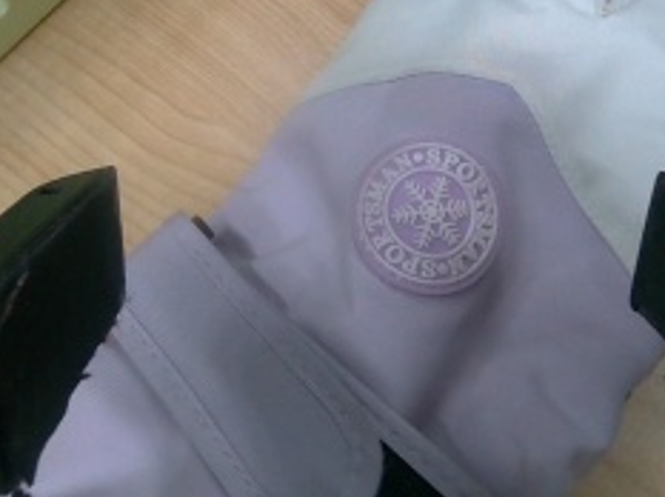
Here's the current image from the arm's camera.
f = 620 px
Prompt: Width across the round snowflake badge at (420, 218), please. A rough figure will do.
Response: 26 mm

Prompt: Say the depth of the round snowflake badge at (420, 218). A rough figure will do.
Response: 119 mm

